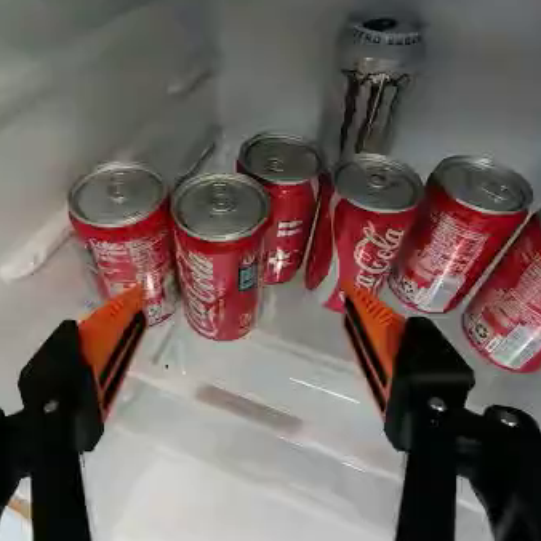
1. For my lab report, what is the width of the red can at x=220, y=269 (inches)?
1.8
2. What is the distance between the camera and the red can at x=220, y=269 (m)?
0.200
